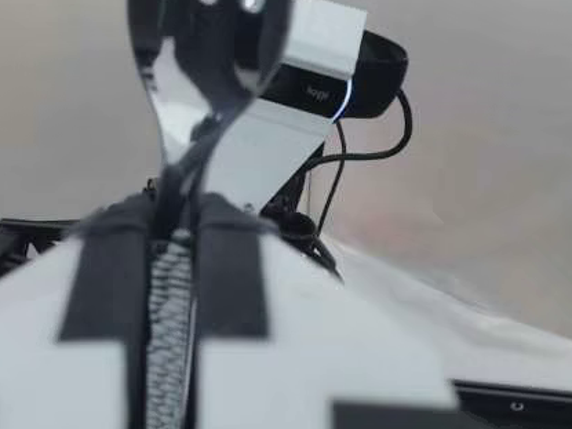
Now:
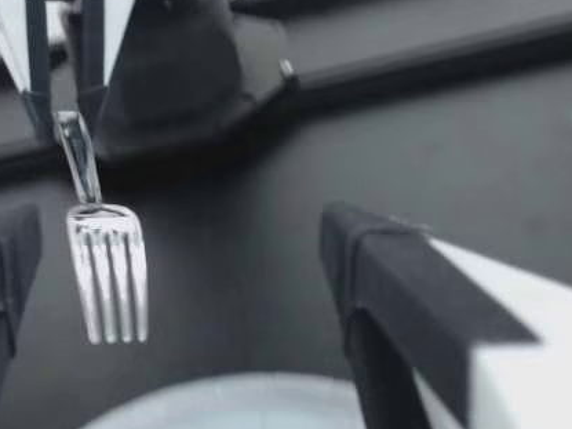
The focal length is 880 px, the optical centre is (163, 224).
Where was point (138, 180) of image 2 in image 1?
out of view
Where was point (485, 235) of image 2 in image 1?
out of view
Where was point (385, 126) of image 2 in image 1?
out of view
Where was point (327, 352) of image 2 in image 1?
out of view
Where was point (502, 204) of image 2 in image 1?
out of view
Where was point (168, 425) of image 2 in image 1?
out of view
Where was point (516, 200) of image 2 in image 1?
out of view
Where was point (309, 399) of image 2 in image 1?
out of view
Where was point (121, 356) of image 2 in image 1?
out of view
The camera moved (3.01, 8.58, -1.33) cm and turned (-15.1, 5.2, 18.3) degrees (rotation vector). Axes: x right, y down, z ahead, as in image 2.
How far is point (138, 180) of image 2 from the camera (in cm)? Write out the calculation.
Same point in image 1: out of view, so can't triangulate
Depth ~ 63.4 cm
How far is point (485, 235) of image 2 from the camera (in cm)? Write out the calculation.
Same point in image 1: out of view, so can't triangulate
Depth ~ 50.0 cm
